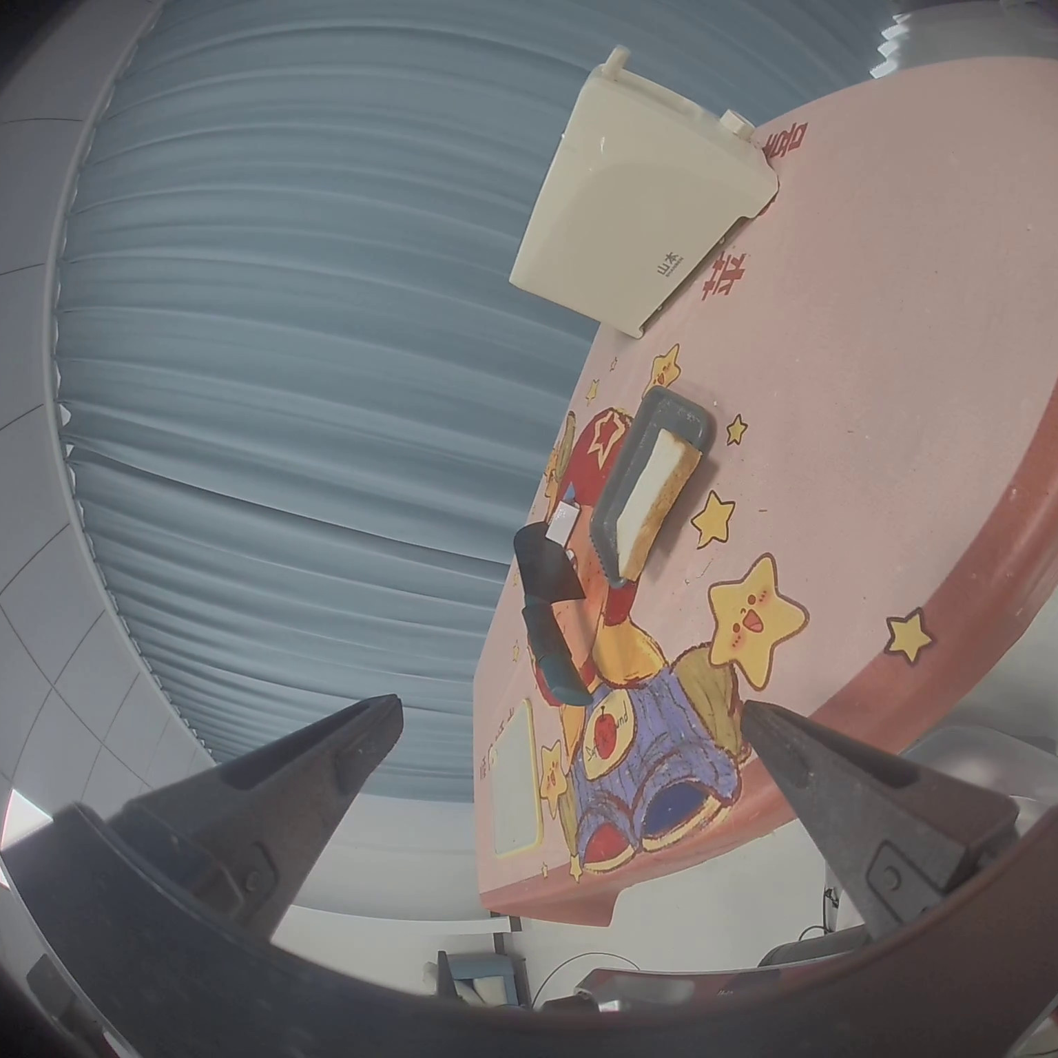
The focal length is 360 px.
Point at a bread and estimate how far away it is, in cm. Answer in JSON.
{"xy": [673, 461], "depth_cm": 21.5}
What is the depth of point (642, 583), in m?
0.273
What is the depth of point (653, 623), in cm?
24.8
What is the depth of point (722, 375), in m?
0.229
